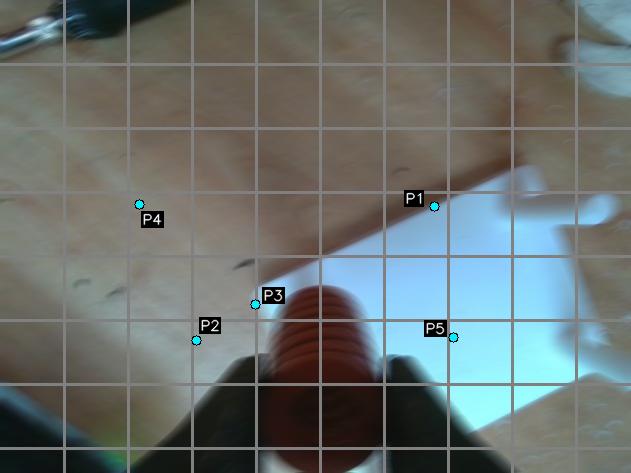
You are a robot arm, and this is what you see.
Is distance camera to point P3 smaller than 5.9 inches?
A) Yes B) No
B
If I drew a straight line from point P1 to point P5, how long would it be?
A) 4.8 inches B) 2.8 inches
B
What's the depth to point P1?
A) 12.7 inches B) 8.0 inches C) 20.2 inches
B
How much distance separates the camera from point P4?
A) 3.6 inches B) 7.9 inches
B
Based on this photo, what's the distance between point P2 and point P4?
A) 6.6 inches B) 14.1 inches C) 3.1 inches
C
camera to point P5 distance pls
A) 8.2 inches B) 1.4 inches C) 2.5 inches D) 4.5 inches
A
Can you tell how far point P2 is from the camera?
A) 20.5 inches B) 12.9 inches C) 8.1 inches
C
